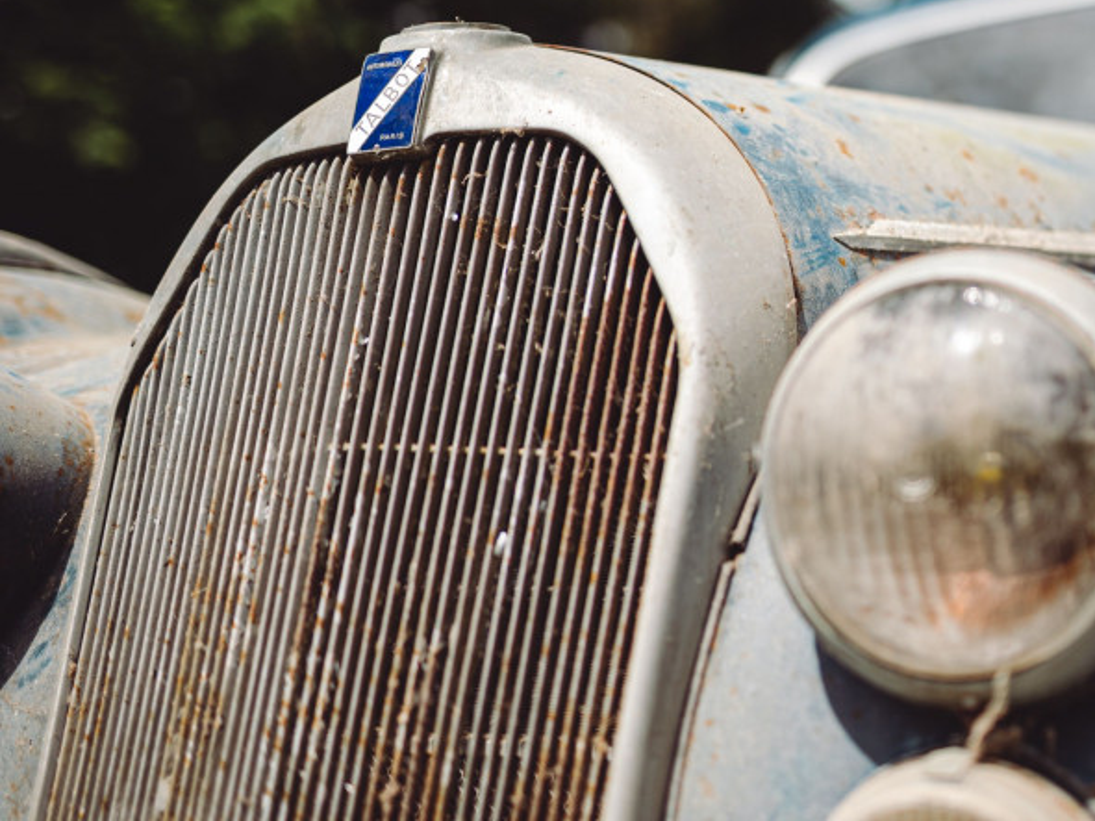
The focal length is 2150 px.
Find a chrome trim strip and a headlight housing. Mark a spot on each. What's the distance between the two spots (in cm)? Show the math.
Chrome trim strip: pixel (1077, 245), depth: about 151.4 cm
Headlight housing: pixel (977, 475), depth: about 105.6 cm
Gap in the image plane: about 16.8 cm
Depth gap = 151.4 - 105.6 = 45.8 cm
Straight-line distance = sqrt(gap in the image plane^2 + depth gap^2) = sqrt(16.8^2 + 45.8^2) = 48.8 cm
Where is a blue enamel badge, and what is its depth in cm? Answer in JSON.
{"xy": [390, 101], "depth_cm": 138.6}
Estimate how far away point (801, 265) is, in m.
1.306
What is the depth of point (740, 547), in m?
1.222
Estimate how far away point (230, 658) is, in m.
1.357
